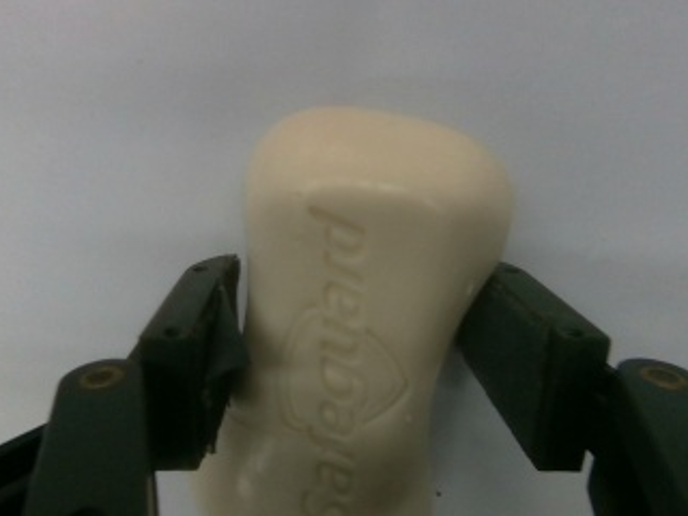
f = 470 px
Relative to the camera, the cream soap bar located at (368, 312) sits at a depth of 8.0 centimetres.
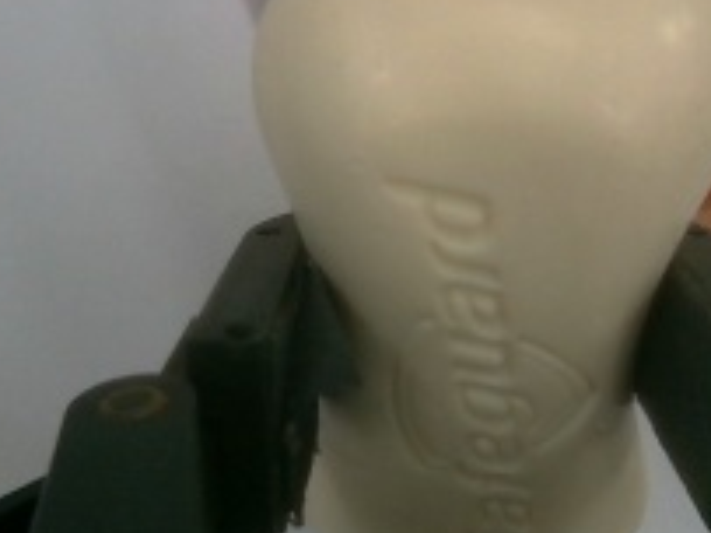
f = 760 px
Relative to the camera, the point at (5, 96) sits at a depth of 17.1 centimetres.
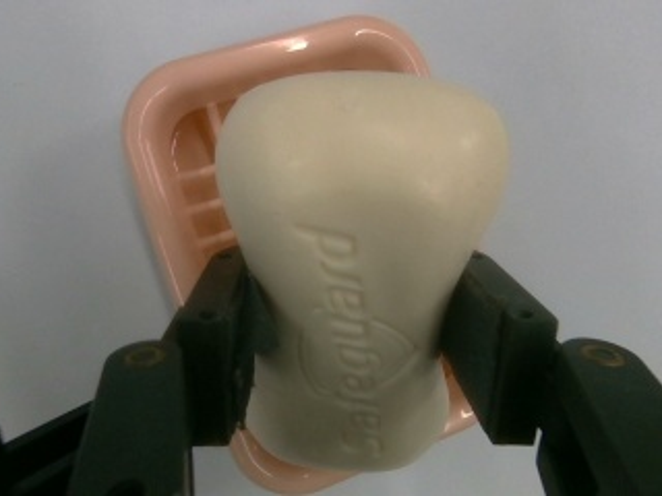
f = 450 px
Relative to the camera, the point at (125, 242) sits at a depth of 14.4 centimetres.
